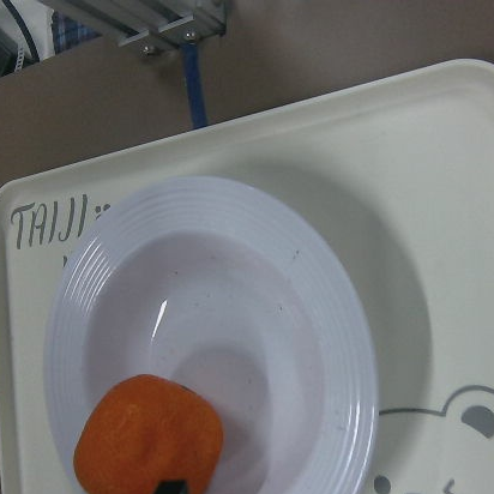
* **fingers to the orange forward along the gripper's pointing direction:** 11.5 cm
* **fingers to the plate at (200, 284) forward along the gripper's pointing direction:** 18.3 cm
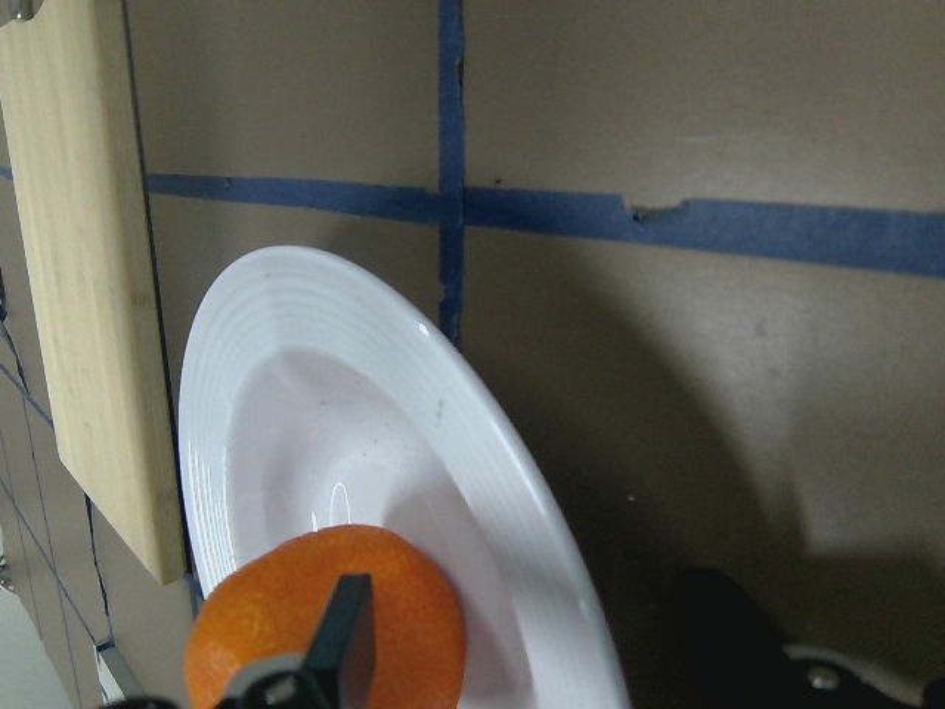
* **fingers to the plate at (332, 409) forward along the gripper's pointing direction:** 6.3 cm
* **fingers to the orange forward along the gripper's pointing direction:** 1.0 cm
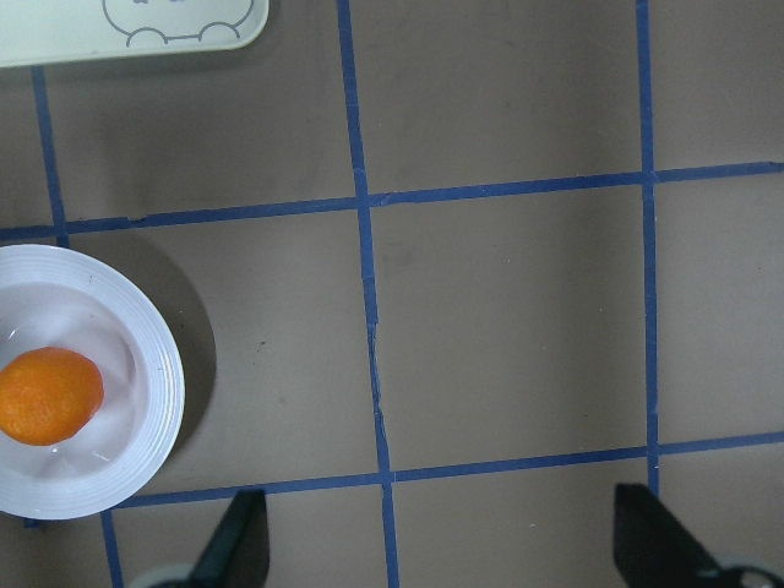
* **fingers to the plate at (64, 299) forward along the gripper's pointing direction:** 29.2 cm
* **fingers to the orange forward along the gripper's pointing direction:** 24.6 cm
